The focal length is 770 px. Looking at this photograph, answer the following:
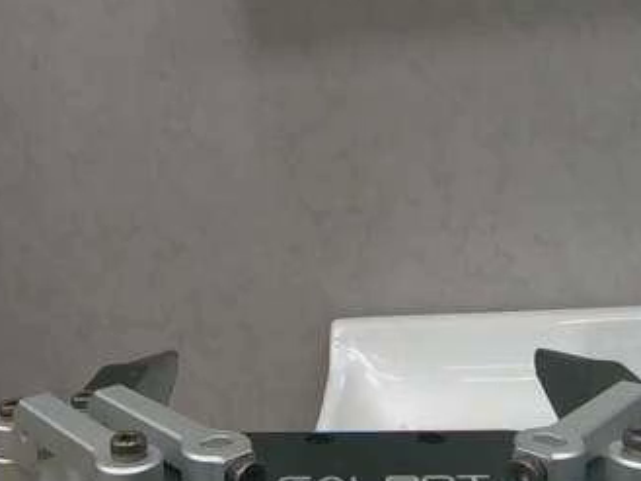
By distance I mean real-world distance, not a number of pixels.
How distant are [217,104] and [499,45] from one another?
246mm

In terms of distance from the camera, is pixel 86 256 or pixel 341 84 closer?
pixel 341 84

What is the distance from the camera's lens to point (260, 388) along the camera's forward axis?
28.82 inches

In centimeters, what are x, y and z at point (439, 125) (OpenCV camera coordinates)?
(10.1, -9.8, 64.9)

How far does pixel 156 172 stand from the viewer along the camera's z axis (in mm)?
691

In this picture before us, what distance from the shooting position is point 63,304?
0.735 meters

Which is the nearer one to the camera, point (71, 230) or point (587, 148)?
point (587, 148)

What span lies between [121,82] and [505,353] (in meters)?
0.408

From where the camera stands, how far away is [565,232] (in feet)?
2.162

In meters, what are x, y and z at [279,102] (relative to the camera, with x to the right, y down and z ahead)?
(-0.036, -0.121, 0.661)

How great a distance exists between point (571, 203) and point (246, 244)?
0.287 m

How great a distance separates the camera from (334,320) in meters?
0.705

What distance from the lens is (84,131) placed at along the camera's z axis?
68.9cm

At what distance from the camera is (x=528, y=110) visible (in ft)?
2.089

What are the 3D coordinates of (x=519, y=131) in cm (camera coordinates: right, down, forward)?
(16.7, -9.2, 64.2)

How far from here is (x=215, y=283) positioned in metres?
0.711

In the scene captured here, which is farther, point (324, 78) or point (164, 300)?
point (164, 300)

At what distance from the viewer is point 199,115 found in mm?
673

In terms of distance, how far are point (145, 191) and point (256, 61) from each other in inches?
6.20

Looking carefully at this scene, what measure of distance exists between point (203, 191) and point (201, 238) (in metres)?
0.044

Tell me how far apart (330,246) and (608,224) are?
0.788ft
